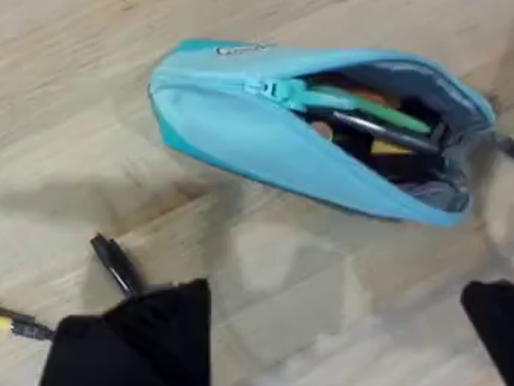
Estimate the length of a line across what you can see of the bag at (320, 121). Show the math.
Actual span ≈ 9.5 cm
Edge pixels: (299, 192), (342, 49)
Span in pixels = √((342 - 299)² + (192 - 49)²) = 149 px
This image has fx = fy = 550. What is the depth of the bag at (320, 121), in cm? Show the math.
Depth = focal length × actual span / span in pixels = 550 × 9.5 / 149 = 35.1 cm
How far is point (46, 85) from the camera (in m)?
0.39
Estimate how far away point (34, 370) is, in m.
0.40
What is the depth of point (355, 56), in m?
0.32
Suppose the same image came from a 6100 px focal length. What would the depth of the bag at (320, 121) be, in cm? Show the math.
Depth = focal length × actual span / span in pixels = 6100 × 9.5 / 149 = 388.9 cm
